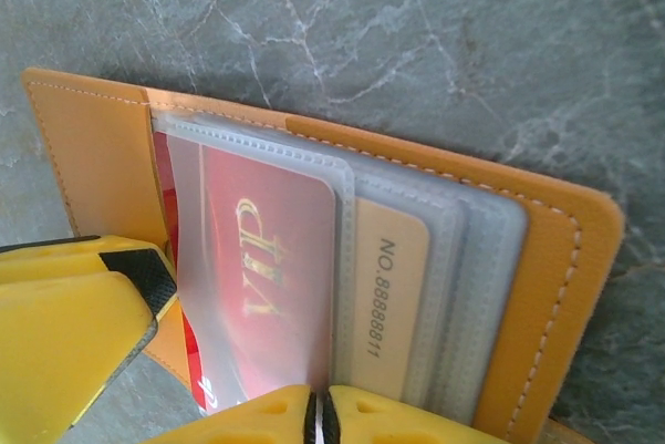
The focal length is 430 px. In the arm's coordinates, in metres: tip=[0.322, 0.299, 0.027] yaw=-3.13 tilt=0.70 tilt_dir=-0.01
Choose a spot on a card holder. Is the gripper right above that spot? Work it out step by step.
Card holder: pixel (93, 121)
Where the gripper would land: (324, 402)
Error right in the picture ≈ -0.080 m
Error up in the picture ≈ 0.051 m
Picture right, in the arm's axes = (cos(yaw), sin(yaw)) = (cos(-3.13), sin(-3.13)) = (-1.000, -0.012)
Picture up, in the arm's axes = (-sin(yaw), cos(yaw)) = (0.012, -1.000)
Move = error right × picture right + error up × picture up = -0.080 × (-1.000, -0.012) + 0.051 × (0.012, -1.000) = (0.081, -0.050) m
New position = tip + move = (0.322, 0.299) + (0.081, -0.050) = (0.403, 0.249) m
Distance to move = √(0.081² + (-0.050)²) = 0.095 m
Lined up (within 0.02 m)? 0.095 ≥ 0.02, so no
